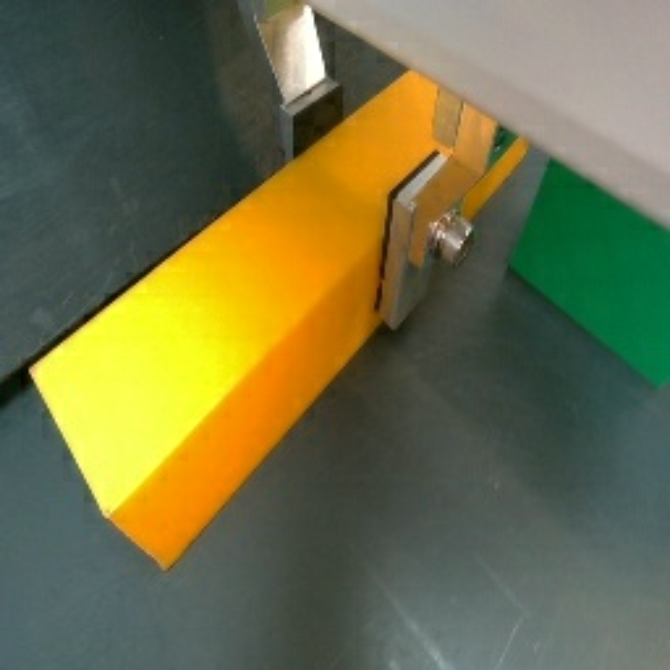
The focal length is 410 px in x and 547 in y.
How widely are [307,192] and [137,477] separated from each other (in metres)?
0.075

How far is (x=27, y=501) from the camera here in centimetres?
11.8

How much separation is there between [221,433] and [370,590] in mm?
51

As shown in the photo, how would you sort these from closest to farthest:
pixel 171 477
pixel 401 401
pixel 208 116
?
pixel 171 477 → pixel 401 401 → pixel 208 116

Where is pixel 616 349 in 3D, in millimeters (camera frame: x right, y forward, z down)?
(102, 143, 3)

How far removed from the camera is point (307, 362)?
11.8 centimetres

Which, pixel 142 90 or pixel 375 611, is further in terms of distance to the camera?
pixel 142 90

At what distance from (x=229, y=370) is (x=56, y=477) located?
6.8 centimetres

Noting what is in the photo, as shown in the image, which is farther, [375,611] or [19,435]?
[19,435]

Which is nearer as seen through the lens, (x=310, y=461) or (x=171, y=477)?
(x=171, y=477)

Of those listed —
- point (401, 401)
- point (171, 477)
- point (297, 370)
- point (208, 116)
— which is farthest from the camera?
point (208, 116)

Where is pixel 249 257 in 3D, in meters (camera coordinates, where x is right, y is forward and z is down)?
(-0.021, 0.112, -0.016)

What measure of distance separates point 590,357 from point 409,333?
0.211 feet

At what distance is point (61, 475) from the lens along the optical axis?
0.400ft

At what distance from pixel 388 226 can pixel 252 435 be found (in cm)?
5.8

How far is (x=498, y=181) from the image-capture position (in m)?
0.179

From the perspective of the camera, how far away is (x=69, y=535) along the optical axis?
0.114 metres

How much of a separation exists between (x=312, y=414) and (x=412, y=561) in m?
0.044

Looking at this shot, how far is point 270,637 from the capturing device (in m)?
0.104

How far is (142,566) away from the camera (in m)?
0.111

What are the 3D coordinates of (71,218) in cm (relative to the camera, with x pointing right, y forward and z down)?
(-8.4, 13.3, -2.9)

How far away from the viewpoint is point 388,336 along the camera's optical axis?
147mm

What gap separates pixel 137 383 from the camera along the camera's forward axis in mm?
95
